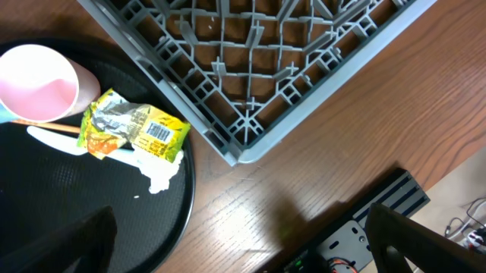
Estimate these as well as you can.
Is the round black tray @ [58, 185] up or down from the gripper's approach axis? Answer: down
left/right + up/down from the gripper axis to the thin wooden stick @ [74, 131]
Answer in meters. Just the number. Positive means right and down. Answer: [-0.224, 0.060]
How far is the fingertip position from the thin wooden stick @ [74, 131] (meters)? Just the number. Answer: 0.324
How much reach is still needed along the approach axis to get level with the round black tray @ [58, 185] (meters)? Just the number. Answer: 0.206
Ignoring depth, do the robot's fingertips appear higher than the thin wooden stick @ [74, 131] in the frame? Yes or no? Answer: no
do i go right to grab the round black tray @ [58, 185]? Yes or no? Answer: no
